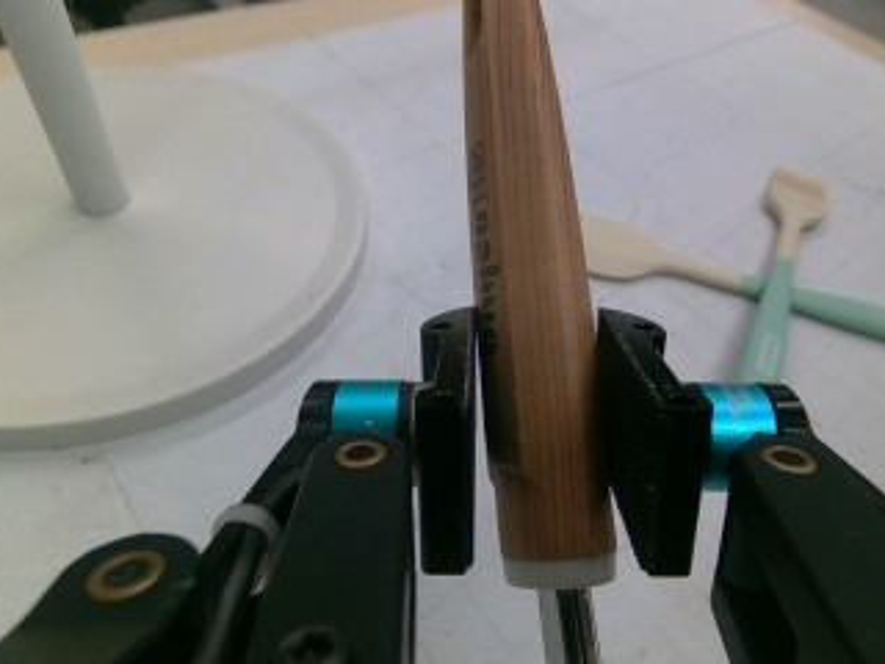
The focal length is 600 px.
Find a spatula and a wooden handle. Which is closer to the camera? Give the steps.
Spatula: pixel (623, 253), depth ~ 28.2 cm
Wooden handle: pixel (537, 338), depth ~ 9.1 cm
Comparison: 9.1 < 28.2
Answer: wooden handle
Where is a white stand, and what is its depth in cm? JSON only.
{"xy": [84, 325], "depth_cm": 20.3}
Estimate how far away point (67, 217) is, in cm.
23.2
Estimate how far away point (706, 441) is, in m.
0.073
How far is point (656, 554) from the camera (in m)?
0.078
